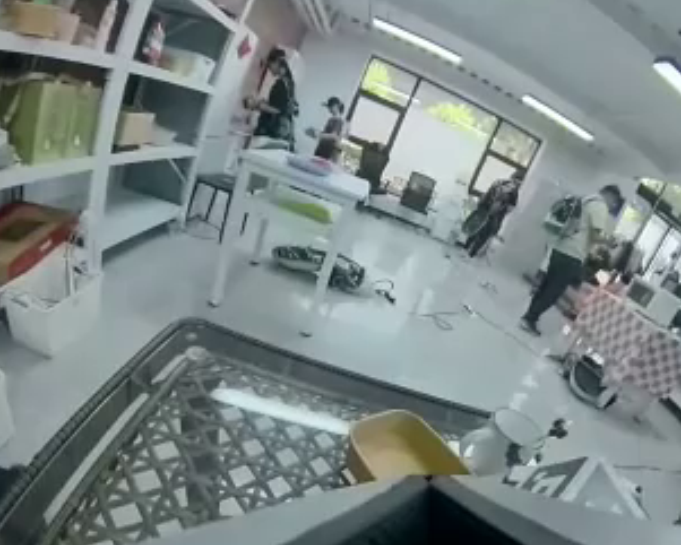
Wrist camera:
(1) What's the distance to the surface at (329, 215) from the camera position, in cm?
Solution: Approximately 178.6 cm.
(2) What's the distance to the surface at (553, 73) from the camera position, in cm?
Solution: Approximately 342.8 cm.
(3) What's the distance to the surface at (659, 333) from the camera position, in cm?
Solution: Approximately 169.5 cm.
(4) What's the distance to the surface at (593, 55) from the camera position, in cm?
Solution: Approximately 255.9 cm.
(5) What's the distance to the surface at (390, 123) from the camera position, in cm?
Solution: Approximately 516.1 cm.
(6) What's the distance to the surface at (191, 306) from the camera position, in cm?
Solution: Approximately 177.6 cm.
